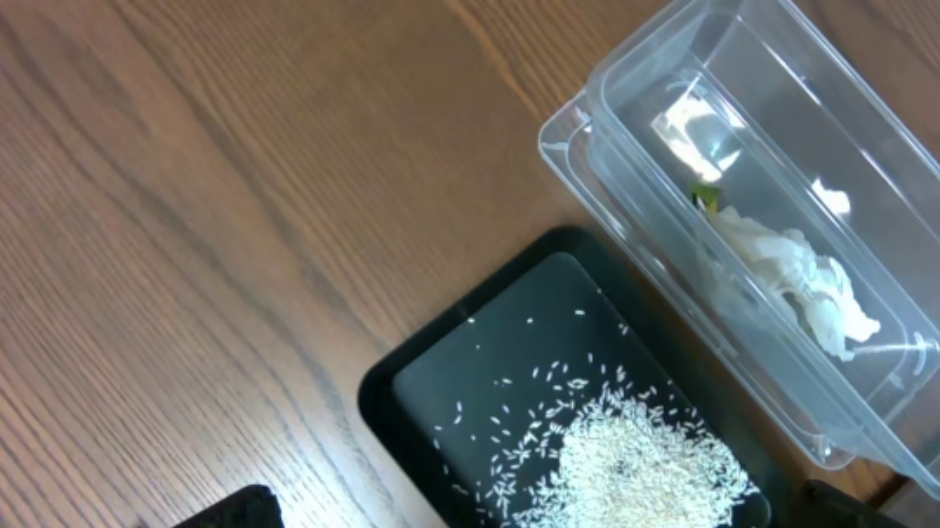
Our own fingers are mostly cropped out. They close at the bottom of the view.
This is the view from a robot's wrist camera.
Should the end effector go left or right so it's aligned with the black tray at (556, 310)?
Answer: Right
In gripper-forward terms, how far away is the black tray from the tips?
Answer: 29.0 centimeters
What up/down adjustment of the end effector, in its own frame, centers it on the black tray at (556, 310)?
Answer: Down by 10.2 centimeters
